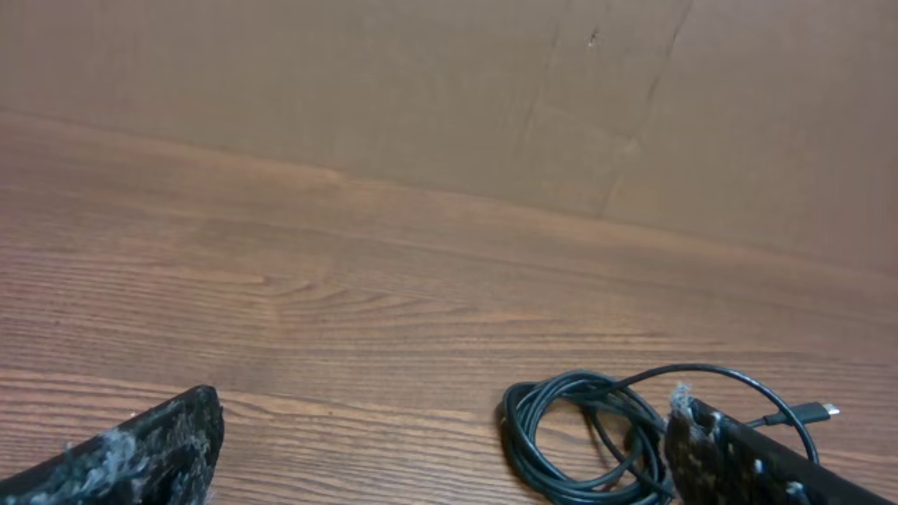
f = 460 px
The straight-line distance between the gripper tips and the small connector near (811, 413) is 0.302 meters.
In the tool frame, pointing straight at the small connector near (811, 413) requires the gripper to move down.
